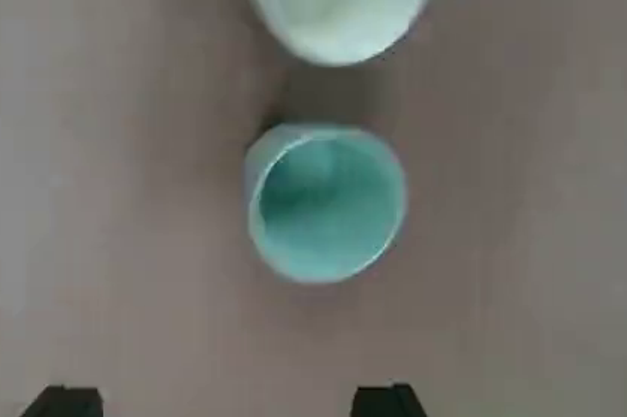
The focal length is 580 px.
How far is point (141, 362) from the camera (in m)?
0.379
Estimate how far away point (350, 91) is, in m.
0.351
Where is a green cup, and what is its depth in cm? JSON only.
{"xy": [326, 192], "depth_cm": 35.7}
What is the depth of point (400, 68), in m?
0.353
